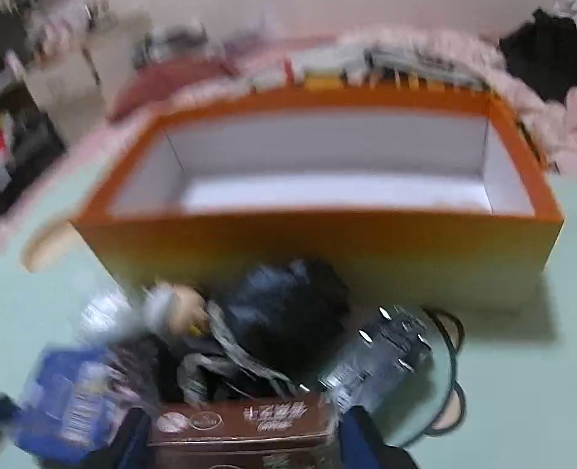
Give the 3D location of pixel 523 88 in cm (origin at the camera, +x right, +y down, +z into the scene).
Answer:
(40.6, -27.5, 52.8)

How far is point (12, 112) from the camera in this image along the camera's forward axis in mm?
1406

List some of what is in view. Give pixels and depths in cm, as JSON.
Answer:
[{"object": "orange box", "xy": [324, 244], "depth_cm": 15.1}, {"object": "rectangular brown carton", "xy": [247, 452], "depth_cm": 9.6}]

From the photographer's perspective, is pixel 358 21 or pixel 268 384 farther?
pixel 358 21

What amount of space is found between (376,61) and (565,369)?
0.907 feet

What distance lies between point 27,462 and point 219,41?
1511 mm

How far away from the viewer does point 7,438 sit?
0.146 metres

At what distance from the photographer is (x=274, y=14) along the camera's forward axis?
1263mm

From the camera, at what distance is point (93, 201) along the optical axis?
0.186 meters

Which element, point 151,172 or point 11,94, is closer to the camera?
point 151,172

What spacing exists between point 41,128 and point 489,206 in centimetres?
185.6

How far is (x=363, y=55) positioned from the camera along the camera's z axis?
317 millimetres

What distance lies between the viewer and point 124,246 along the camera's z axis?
0.175m

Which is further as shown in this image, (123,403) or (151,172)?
(151,172)

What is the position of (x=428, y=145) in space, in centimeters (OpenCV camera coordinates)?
(9.4, -6.3, 23.7)

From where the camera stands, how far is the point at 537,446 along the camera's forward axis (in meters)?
0.117

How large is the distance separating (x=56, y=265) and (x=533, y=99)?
695 millimetres

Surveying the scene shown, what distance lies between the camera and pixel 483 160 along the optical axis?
0.237 meters
